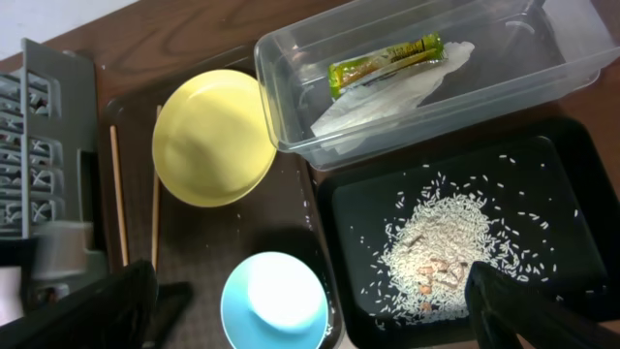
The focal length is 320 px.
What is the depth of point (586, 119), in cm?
32.6
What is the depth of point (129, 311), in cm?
8.4
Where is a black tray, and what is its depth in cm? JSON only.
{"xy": [552, 143], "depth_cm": 33.1}
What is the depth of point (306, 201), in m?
0.386
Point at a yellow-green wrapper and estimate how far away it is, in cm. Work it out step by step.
Position in the image: (360, 69)
Endpoints: (329, 83), (441, 42)
Size in pixels = sqrt((441 - 329)^2 + (83 - 42)^2) = 119 px
True size: about 13.2 cm
Distance = focal length * true size / size in pixels = 320 * 13.2 / 119 = 35.5 cm
